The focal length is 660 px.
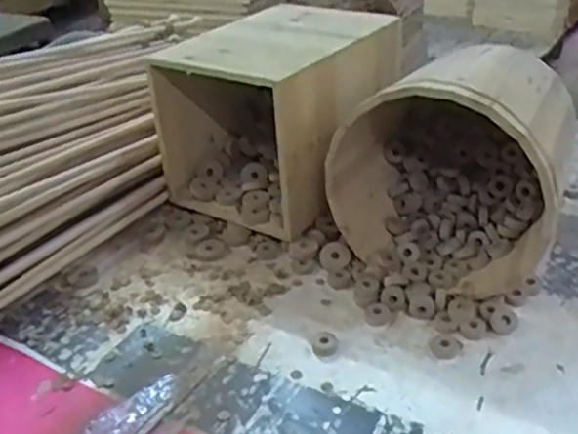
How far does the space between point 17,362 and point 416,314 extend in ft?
1.327

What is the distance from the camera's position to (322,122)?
754 millimetres

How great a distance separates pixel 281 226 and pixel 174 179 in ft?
0.578

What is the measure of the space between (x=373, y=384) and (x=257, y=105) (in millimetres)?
437

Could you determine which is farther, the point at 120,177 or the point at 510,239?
the point at 120,177

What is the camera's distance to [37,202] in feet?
2.442

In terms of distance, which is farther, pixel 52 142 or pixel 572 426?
pixel 52 142

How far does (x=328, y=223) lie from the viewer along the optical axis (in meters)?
0.786

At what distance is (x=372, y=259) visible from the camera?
2.325ft

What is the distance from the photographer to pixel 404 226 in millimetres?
743

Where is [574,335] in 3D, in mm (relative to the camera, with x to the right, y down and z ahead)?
(271, 113, 626)

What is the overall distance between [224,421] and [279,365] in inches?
3.11

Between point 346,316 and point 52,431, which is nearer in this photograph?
point 52,431

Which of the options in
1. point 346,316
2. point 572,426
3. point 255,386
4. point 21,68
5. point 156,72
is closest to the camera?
point 572,426

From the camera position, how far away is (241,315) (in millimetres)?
695

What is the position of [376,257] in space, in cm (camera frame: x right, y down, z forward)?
(9.4, 4.4, 70.9)

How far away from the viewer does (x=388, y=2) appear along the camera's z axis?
5.700 feet

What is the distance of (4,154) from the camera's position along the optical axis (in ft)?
2.525

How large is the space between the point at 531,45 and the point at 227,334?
2.164 metres

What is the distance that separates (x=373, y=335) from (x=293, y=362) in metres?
0.085

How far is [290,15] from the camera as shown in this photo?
2.913ft

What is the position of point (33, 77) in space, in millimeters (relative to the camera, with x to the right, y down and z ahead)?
(-326, -178, 846)

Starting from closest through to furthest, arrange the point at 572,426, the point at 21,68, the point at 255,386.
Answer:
the point at 572,426, the point at 255,386, the point at 21,68
